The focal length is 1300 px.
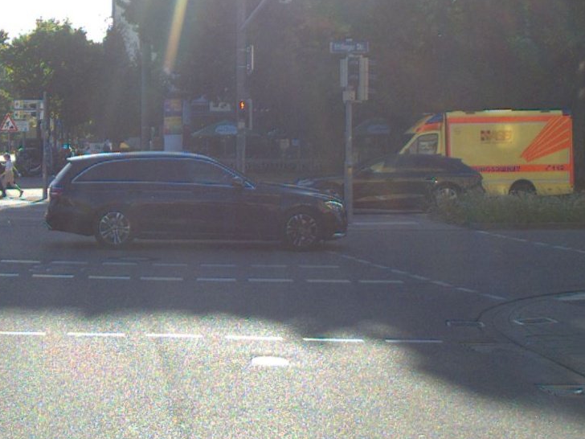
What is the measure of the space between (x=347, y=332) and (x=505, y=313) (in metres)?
2.26

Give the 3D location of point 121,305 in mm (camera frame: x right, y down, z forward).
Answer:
(-1764, 852, 13366)

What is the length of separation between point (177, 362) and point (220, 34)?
39.3m

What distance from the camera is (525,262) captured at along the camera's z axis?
19008 millimetres

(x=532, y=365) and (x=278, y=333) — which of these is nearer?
(x=532, y=365)

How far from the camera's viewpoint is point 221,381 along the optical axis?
360 inches

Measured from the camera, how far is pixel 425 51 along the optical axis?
48.5 m

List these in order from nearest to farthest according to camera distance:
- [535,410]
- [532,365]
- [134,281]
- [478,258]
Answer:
[535,410], [532,365], [134,281], [478,258]

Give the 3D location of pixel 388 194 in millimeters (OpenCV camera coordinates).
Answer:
(2349, -581, 32759)

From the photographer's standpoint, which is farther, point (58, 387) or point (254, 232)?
point (254, 232)

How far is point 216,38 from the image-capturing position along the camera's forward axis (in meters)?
48.4

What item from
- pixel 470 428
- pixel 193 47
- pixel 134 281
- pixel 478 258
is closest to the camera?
pixel 470 428

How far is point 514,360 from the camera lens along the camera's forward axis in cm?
1063

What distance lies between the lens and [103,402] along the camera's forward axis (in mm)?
8232

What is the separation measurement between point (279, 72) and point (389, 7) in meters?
4.50

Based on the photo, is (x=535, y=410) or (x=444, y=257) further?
(x=444, y=257)

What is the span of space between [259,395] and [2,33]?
71.7 meters

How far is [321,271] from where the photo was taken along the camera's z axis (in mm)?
17441

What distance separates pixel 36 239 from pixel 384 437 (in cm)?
1476

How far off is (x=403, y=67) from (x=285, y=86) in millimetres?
5378

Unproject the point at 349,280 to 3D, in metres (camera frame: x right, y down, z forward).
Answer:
(0.71, 0.72, 16.51)

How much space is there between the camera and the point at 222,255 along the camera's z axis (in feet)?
64.3

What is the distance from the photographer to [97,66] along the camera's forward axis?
7627cm
